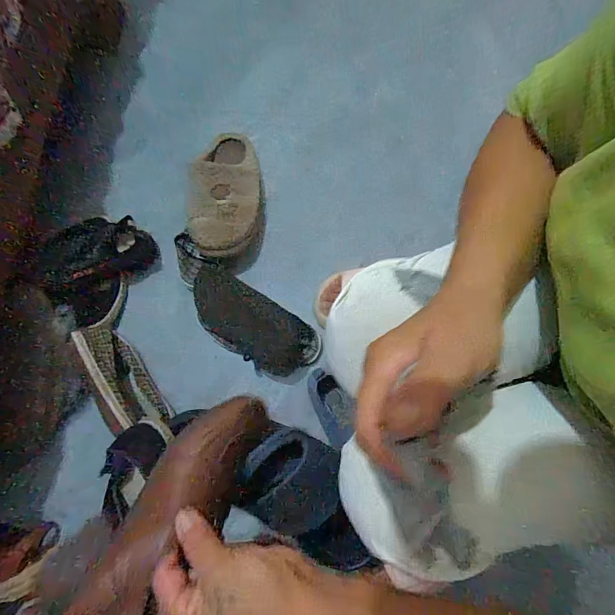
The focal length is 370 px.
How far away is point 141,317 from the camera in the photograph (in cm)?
69.2

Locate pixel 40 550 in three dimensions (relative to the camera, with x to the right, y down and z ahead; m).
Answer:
(-0.407, 0.371, 0.568)

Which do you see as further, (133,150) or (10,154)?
(133,150)

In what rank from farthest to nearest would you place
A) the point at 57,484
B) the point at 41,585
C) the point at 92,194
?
1. the point at 92,194
2. the point at 57,484
3. the point at 41,585

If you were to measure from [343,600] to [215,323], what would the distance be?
473mm

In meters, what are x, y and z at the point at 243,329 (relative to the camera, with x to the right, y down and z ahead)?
(-0.111, 0.038, 0.642)

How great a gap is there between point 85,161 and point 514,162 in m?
0.671

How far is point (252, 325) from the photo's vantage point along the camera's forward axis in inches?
25.14

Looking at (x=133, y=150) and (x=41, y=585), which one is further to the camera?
(x=133, y=150)

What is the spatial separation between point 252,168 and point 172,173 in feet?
0.594

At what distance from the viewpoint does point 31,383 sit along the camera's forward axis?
24.42 inches

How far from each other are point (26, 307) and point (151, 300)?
0.629ft

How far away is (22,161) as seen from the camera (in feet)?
1.963

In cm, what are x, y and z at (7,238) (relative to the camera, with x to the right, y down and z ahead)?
(-48.5, -11.2, 60.2)

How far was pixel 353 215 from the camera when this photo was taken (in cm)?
72.2

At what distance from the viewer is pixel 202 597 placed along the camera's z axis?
0.248 metres

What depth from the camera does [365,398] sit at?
0.629 feet

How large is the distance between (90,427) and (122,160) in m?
0.486

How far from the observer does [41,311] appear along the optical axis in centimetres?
62.0

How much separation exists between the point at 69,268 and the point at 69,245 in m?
0.041

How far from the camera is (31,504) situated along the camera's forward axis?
586mm

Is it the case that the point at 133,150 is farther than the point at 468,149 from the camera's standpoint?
Yes

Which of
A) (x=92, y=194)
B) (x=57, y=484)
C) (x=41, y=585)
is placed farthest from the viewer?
(x=92, y=194)
